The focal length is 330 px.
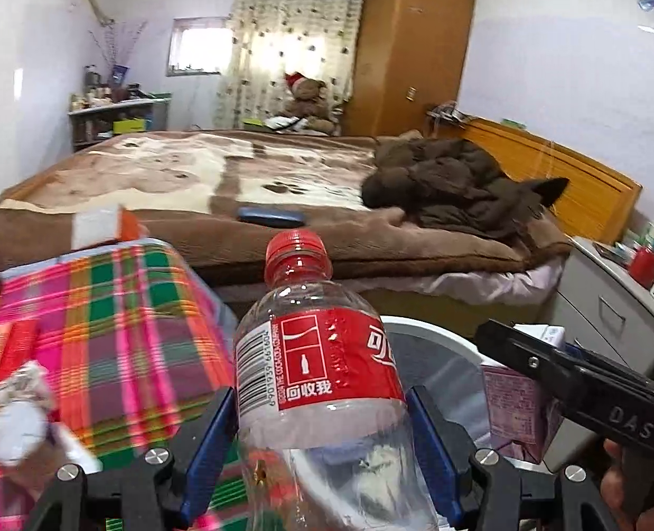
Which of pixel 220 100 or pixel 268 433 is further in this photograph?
pixel 220 100

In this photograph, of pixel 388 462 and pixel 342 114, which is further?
pixel 342 114

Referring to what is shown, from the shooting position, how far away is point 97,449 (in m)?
0.16

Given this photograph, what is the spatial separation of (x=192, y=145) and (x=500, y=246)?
126.1 centimetres

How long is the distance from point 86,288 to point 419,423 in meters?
0.38

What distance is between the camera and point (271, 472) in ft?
0.26

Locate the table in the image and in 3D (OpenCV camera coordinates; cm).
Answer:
[124, 325], at (-19.6, 5.2, 26.9)

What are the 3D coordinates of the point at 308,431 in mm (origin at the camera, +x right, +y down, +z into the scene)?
(-5, 46, 83)

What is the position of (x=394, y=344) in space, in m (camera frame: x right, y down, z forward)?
(0.076, 0.087, 0.350)

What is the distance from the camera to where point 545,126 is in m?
1.16

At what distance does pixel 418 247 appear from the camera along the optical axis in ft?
2.18

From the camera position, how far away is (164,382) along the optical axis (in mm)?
224

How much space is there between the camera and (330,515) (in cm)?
6.5

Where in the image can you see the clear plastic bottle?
(325, 420)

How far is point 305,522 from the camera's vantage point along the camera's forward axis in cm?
6.5

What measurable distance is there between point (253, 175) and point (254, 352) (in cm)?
97.8

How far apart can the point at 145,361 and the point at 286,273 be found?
183 millimetres

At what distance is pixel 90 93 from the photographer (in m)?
1.71

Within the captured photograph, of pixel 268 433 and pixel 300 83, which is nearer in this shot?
pixel 268 433
